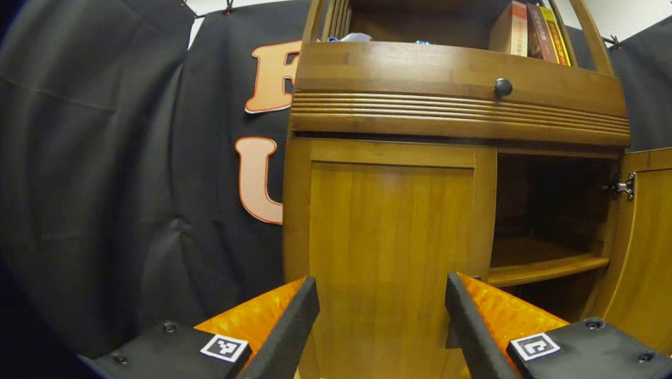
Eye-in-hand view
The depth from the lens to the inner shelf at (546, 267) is 13.6 inches.
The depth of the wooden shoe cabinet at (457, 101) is 12.3 inches.
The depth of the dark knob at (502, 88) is 11.0 inches.
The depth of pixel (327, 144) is 13.8 inches.
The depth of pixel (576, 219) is 16.3 inches.
